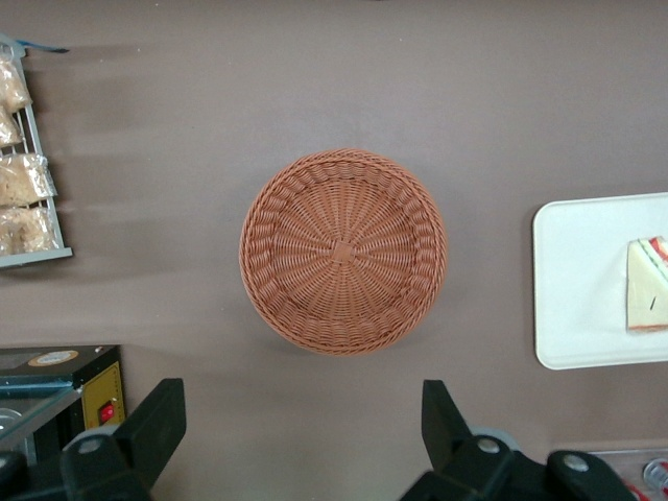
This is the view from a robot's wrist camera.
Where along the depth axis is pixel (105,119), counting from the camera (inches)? ~23.8 in
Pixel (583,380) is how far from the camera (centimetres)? ~64.9 cm
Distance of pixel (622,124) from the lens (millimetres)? ~602 mm
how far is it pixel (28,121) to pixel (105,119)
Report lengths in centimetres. ~10.9 cm
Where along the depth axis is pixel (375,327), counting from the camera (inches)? ~23.9 in
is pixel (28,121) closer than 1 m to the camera yes
